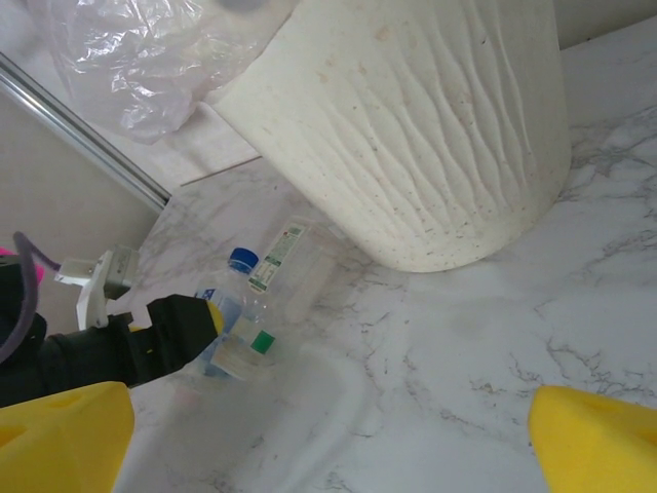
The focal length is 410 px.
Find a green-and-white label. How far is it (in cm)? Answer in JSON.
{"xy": [268, 267], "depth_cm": 38.3}
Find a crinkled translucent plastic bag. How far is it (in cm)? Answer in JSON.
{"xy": [138, 61], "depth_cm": 18.2}
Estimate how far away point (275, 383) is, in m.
0.375
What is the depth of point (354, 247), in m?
0.424
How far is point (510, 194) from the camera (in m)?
0.290
